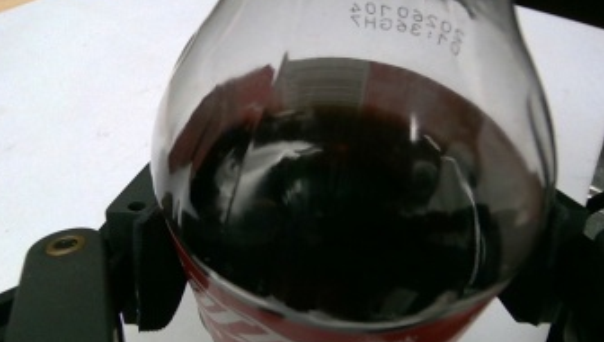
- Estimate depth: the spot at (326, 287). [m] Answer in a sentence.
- From where the picture was taken, the spot at (326, 287) is about 0.061 m away.
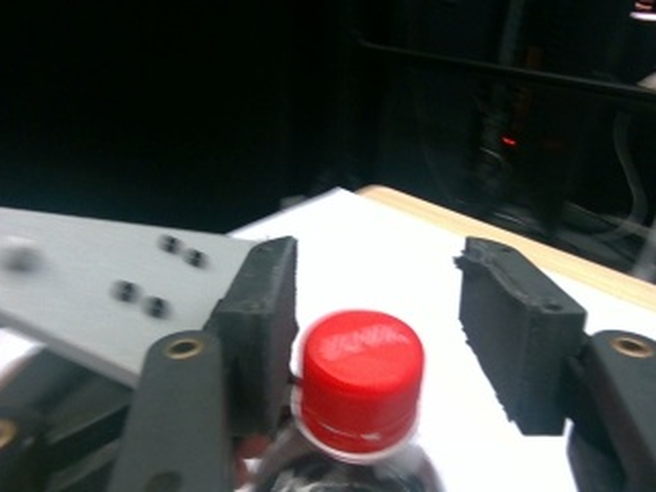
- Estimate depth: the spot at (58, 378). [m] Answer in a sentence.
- From where the picture was taken, the spot at (58, 378) is about 0.097 m away.
